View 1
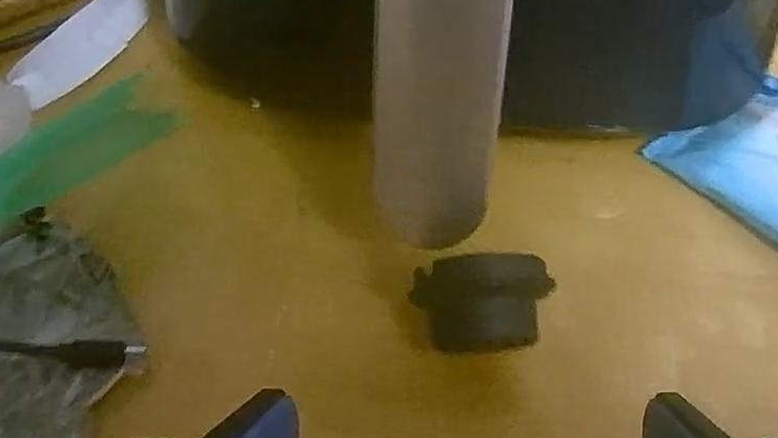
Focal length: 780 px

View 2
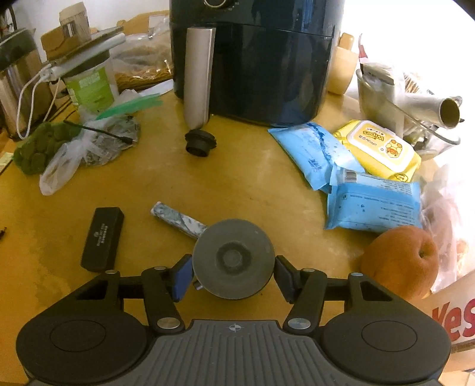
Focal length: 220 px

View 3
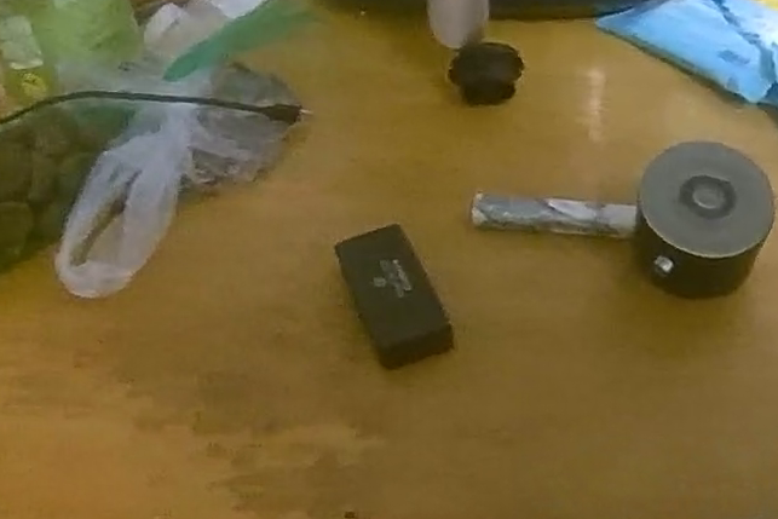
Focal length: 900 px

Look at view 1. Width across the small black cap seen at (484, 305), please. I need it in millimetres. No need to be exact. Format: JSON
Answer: {"value_mm": 34}
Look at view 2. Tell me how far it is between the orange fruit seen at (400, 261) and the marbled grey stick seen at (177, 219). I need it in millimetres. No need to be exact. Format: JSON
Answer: {"value_mm": 203}
